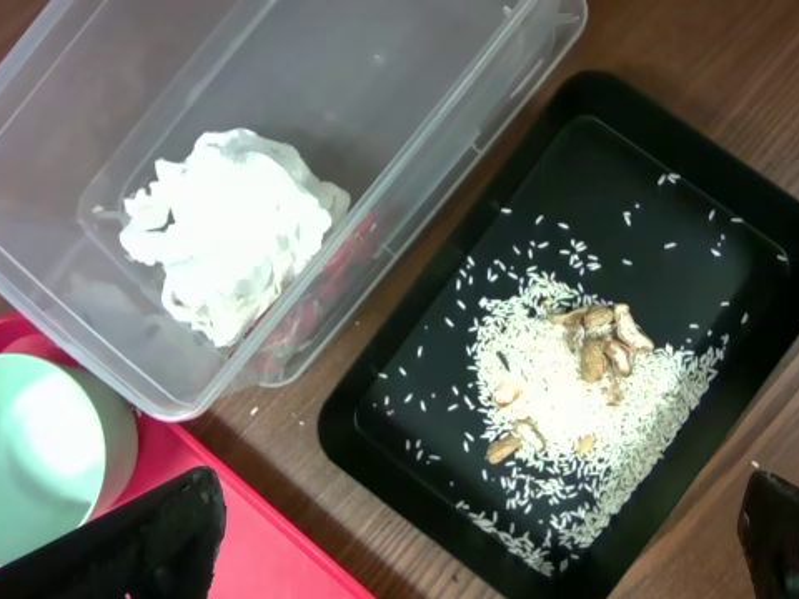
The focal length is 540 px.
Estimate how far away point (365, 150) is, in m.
0.346
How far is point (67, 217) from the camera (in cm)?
33.8
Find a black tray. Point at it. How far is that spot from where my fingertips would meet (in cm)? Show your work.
Where the fingertips would meet: at (479, 496), depth: about 9.5 cm
Black tray: at (606, 142), depth: about 33.7 cm
Forward = object depth - fingertip depth = 33.7 - 9.5 = 24.2 cm
Right of the fingertips: about 7.9 cm
Down from the fingertips: about -13.2 cm
Straight-line distance = sqrt(forward^2 + right^2 + down^2) = sqrt(24.2^2 + 7.9^2 + (-13.2)^2) = 28.7 cm
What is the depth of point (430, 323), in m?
0.337
